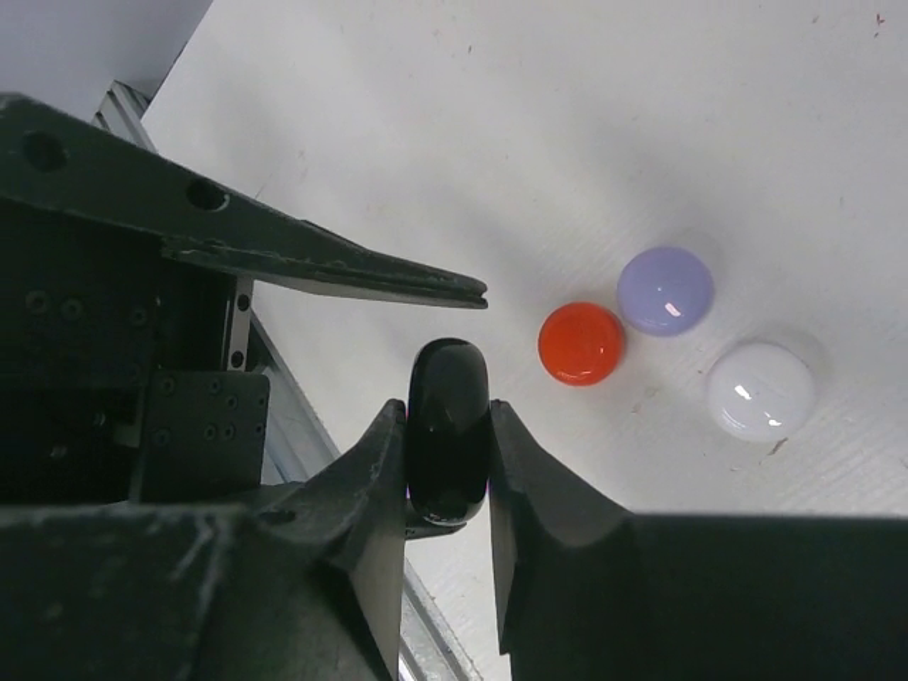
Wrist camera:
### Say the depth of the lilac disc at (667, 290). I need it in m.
0.294 m

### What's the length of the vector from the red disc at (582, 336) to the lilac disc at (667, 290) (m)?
0.052 m

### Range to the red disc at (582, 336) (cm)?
31.5 cm

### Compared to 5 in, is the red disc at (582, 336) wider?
no

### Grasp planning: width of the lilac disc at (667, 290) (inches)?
1.9 in

